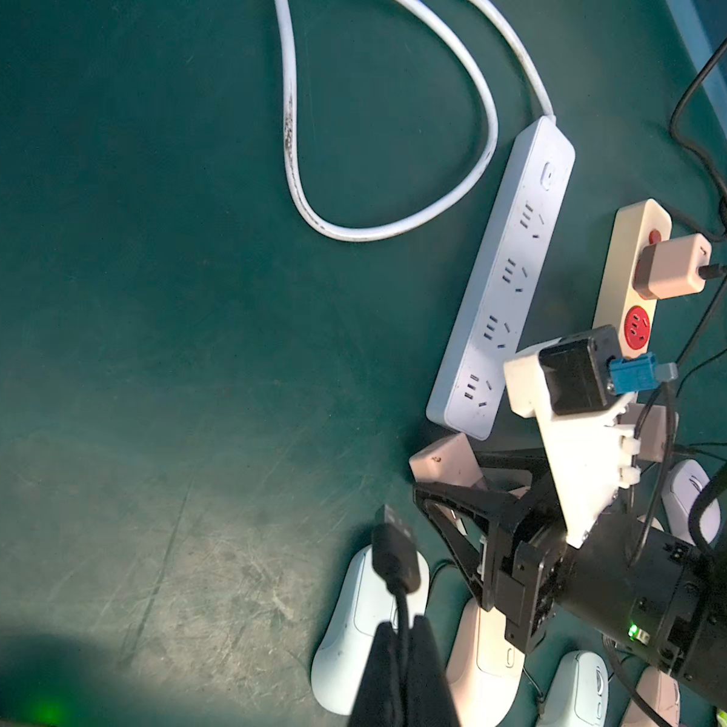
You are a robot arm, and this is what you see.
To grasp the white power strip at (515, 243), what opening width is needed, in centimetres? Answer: 4.8
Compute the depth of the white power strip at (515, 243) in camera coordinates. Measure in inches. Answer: 11.2
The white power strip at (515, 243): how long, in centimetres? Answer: 21.8
